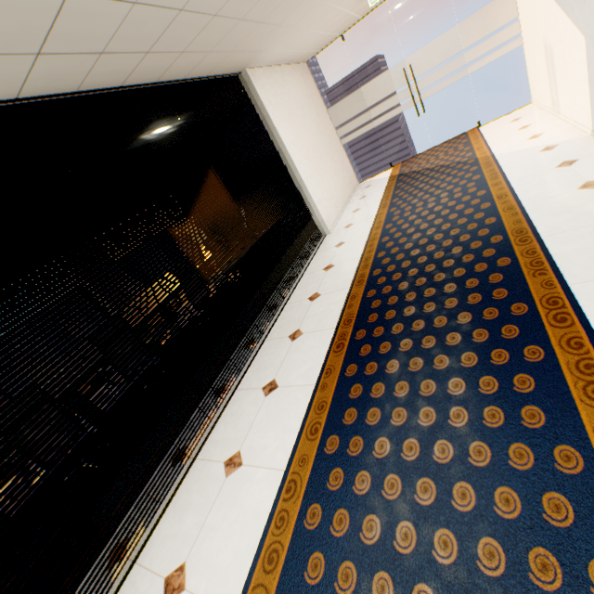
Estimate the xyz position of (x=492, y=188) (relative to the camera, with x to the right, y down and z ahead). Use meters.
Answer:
(2.56, -1.42, 3.89)

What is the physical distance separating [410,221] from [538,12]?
3601 mm

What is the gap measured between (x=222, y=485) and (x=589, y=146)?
534cm

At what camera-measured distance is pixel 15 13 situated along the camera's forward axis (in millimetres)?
1555

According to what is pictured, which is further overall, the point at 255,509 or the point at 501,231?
the point at 501,231

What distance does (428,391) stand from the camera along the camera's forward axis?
6.66ft

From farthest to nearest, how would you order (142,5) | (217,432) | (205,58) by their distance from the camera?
(205,58), (217,432), (142,5)

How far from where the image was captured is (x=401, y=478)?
1.68 meters

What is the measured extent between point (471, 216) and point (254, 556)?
12.8 feet

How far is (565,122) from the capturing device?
14.5 feet

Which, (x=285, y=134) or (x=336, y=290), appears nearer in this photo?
(x=336, y=290)

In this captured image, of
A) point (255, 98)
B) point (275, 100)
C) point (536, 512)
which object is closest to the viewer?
point (536, 512)

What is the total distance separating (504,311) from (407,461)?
1349 millimetres

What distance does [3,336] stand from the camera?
6.23 feet

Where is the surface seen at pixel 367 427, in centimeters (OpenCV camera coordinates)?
(48, 90, 205)

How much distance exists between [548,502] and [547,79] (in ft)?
20.7

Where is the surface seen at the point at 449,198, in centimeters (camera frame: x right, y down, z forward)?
(223, -144, 434)

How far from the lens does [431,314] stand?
2613 mm

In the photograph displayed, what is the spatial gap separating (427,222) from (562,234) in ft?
5.43

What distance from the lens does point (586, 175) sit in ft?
10.2

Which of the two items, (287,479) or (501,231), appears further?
(501,231)

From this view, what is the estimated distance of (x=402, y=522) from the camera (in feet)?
4.98

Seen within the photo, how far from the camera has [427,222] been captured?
13.4 ft
